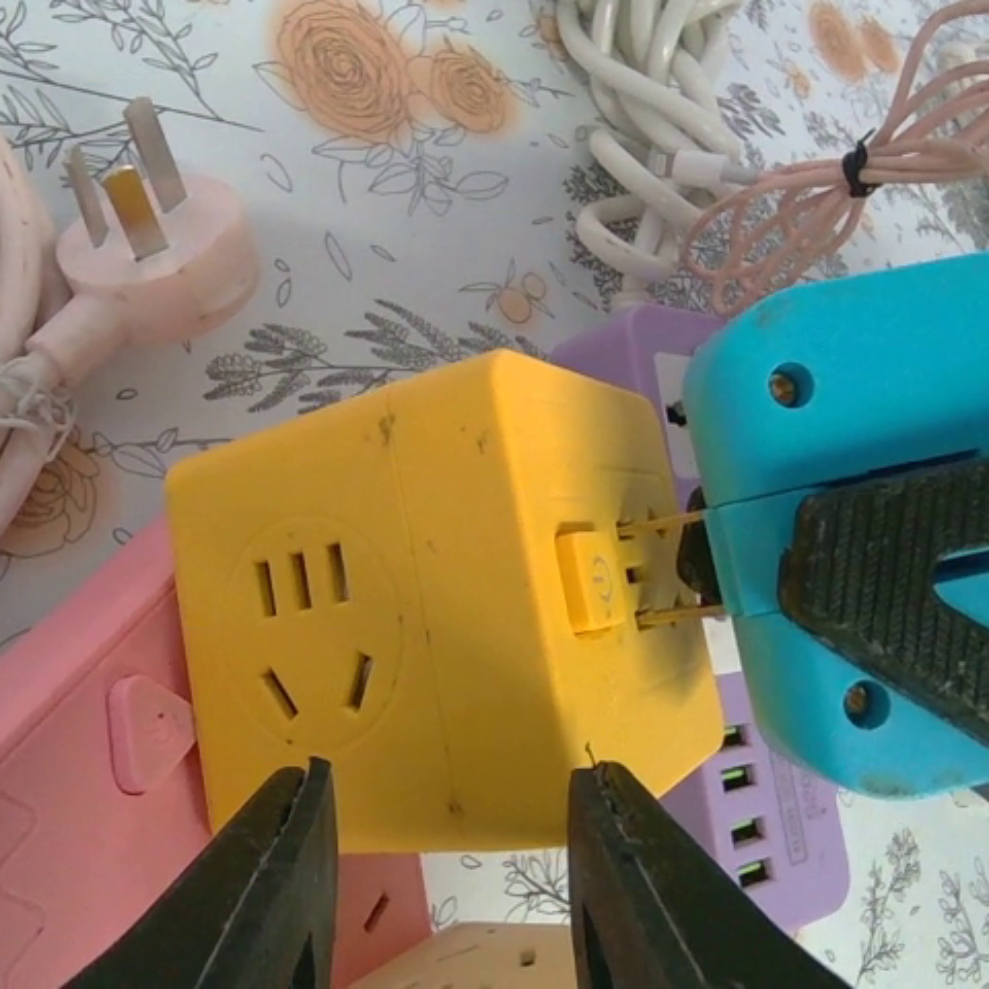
To hold on to the plug near column 157, row 273 with a single half-width crop, which side should I cut away, left or right?
right
If you swept your eyes up from the bottom edge of the picture, which of the purple power strip near column 753, row 804 or the plug near column 157, row 273 would you come to first?
the purple power strip
If the gripper were lined up over the purple power strip near column 753, row 804 but meant to reach the plug near column 157, row 273, which way should it shift in the image, right or left?
left
If the robot turned its wrist camera as little as possible so that the purple power strip near column 753, row 804 ended up dead centre, would it turn left or right?
right
